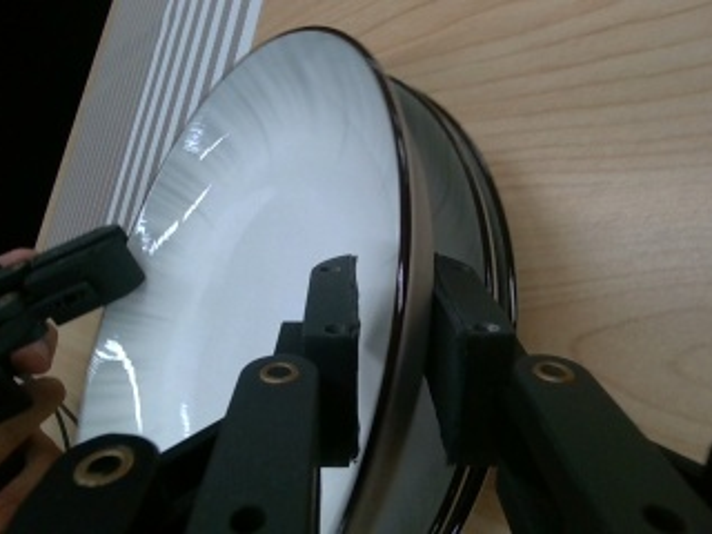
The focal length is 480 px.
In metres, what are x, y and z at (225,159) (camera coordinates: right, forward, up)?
(-0.053, 0.195, 0.044)

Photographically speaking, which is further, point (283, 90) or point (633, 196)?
point (283, 90)

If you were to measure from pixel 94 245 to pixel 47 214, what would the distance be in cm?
37.8

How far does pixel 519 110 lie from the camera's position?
151mm

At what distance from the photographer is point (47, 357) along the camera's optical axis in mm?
186

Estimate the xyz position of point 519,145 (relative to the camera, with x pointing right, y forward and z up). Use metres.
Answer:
(0.050, 0.148, 0.037)

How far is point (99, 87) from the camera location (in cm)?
48.5

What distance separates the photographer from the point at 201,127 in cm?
19.8

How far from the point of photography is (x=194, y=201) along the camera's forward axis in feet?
0.675

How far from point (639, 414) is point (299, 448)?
0.091 metres

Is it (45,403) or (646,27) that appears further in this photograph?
(45,403)

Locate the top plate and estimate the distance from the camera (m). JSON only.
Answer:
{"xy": [259, 248], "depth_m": 0.189}

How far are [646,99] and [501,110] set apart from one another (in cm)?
4.1

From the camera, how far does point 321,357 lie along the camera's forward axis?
75 millimetres

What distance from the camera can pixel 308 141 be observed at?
0.559 feet

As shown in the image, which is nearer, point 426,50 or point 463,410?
point 463,410

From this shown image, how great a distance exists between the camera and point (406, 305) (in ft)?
0.268

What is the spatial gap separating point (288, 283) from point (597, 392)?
128 millimetres
